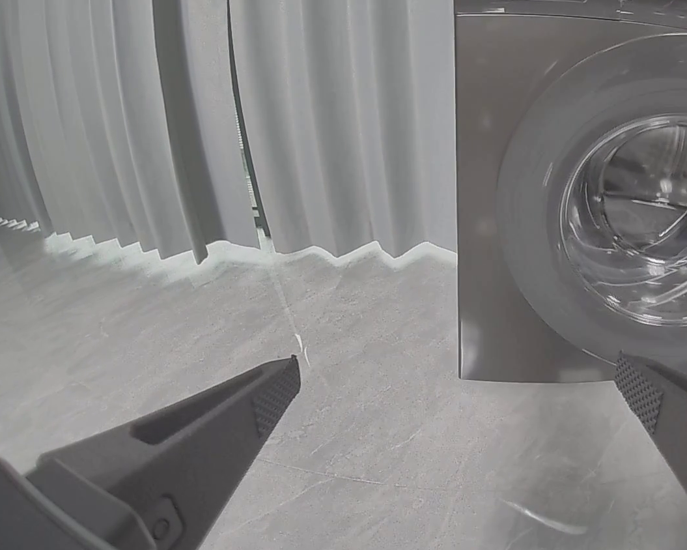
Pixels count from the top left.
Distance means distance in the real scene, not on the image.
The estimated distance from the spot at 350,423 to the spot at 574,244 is 569 mm.
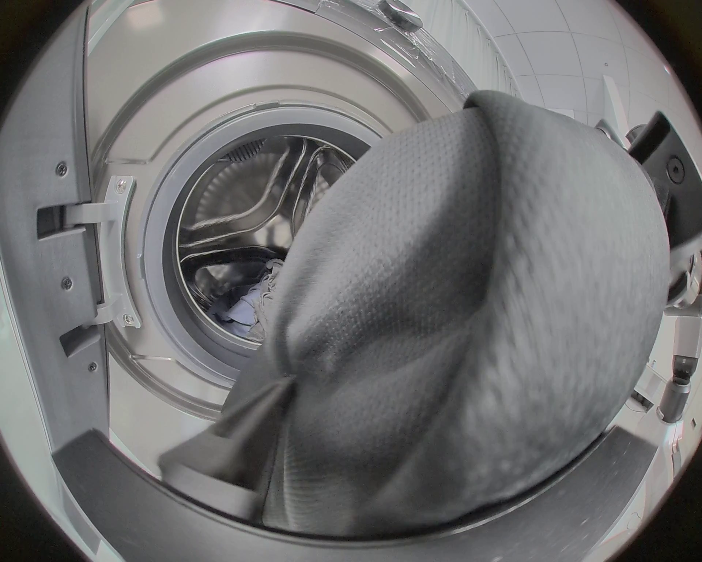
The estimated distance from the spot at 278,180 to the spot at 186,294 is 304 mm.
